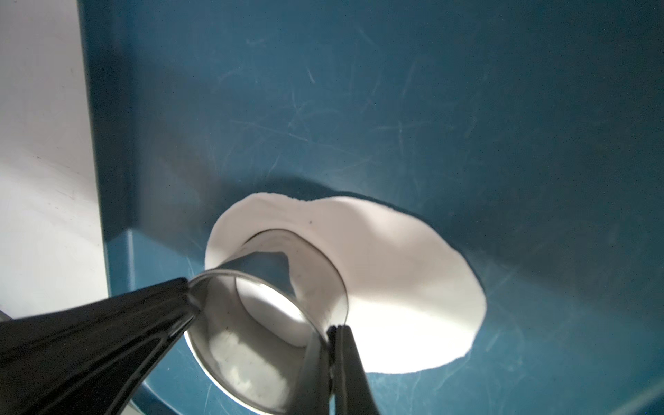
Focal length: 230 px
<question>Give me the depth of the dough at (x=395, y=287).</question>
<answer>0.099 m</answer>
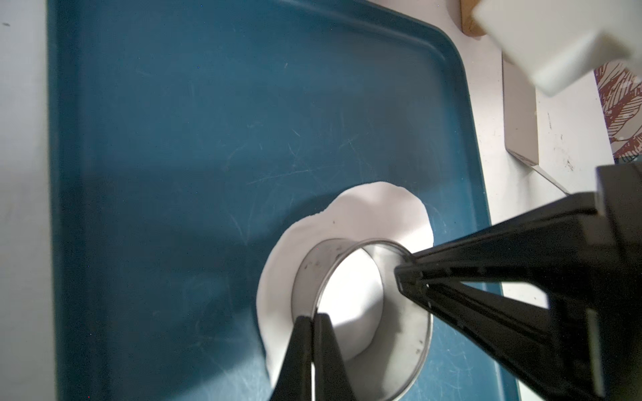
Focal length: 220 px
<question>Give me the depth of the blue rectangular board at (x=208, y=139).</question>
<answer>0.111 m</answer>
